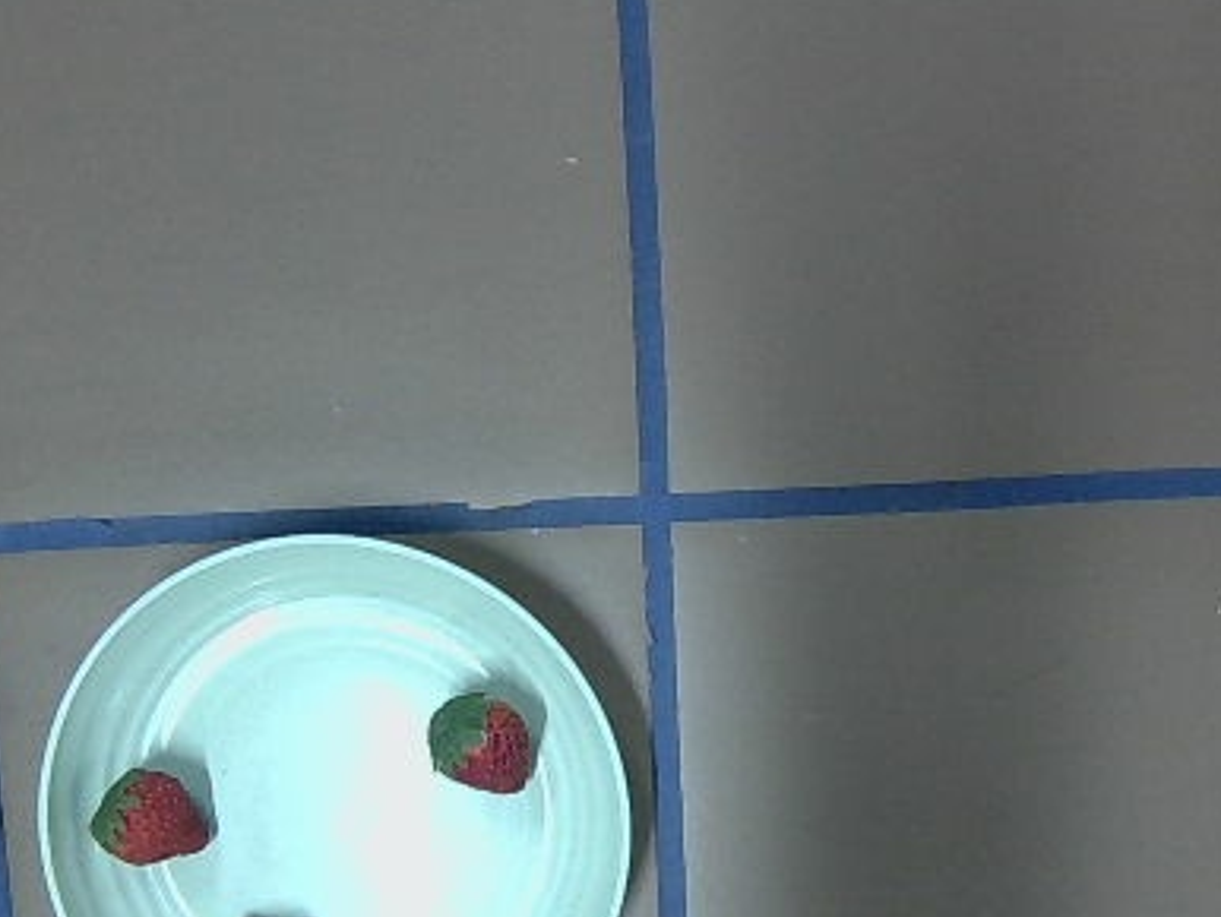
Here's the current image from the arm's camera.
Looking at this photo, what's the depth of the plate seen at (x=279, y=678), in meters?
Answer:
Estimated at 0.507 m.
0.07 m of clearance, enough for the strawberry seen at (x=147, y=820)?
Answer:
yes
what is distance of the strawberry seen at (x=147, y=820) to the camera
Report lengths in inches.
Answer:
Looks like 19.4 in.
